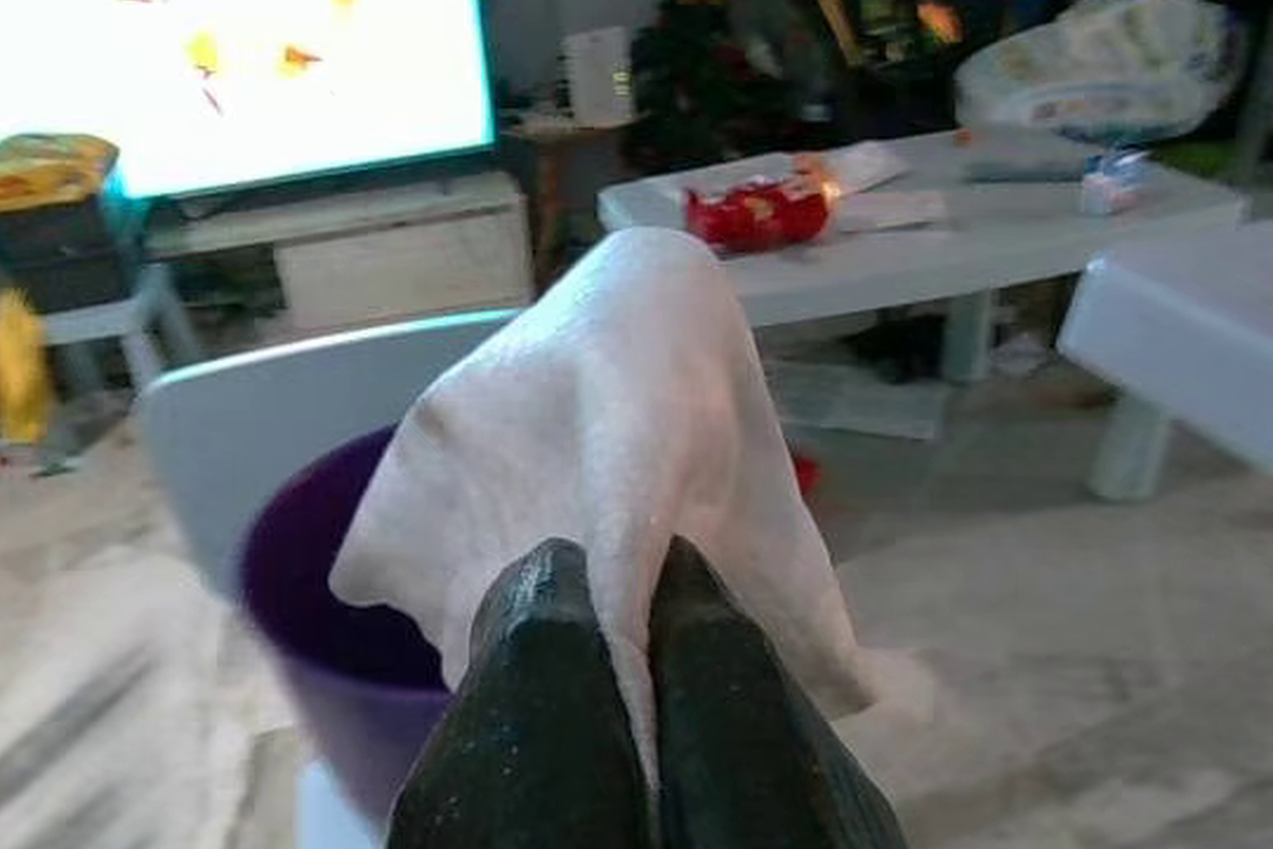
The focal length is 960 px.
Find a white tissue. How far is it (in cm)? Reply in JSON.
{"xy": [609, 425], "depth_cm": 9.2}
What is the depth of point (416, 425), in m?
0.13
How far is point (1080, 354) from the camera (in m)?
0.43
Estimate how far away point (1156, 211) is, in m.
1.15
